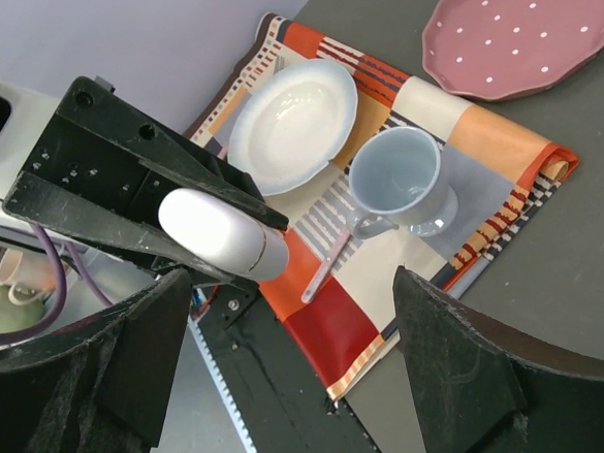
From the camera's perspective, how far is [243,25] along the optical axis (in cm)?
71.0

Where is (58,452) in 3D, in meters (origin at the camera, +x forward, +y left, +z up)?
(0.068, 0.041, -0.038)

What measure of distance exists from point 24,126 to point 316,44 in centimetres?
49.6

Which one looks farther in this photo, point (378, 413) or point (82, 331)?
point (378, 413)

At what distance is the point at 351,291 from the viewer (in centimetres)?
44.6

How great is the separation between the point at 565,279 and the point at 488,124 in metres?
0.16

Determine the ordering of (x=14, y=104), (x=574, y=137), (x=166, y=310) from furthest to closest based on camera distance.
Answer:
(x=574, y=137), (x=14, y=104), (x=166, y=310)

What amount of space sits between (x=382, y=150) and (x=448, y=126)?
0.10 meters

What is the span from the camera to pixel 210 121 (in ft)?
2.36

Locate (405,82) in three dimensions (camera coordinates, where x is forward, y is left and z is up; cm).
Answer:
(48.0, -12.3, 17.3)

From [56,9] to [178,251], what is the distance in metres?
0.58

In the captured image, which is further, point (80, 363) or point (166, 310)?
point (166, 310)

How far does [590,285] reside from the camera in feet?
1.08

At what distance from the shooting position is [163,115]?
28.91 inches

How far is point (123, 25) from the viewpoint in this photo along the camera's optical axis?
0.61 m

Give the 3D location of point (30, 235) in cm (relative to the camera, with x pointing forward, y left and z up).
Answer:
(68.0, 46.1, -1.6)

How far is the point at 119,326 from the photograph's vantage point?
0.301ft

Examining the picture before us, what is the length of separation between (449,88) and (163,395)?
1.431 feet

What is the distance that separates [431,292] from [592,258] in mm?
298

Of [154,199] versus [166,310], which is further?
[154,199]

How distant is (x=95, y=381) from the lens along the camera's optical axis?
79 millimetres

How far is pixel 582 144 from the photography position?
36.8cm

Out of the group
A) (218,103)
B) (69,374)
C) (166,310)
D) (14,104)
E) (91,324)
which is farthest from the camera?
(218,103)
